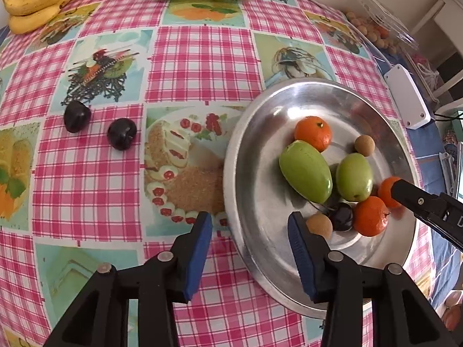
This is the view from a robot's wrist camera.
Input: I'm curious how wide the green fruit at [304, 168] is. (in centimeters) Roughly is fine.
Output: My estimate is 4 cm.
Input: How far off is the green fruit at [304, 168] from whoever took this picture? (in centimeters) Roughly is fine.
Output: About 16 cm.
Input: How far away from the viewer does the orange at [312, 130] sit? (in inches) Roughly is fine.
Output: Maybe 7 in.
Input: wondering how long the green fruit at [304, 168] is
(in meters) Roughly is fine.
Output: Somewhere around 0.05 m.
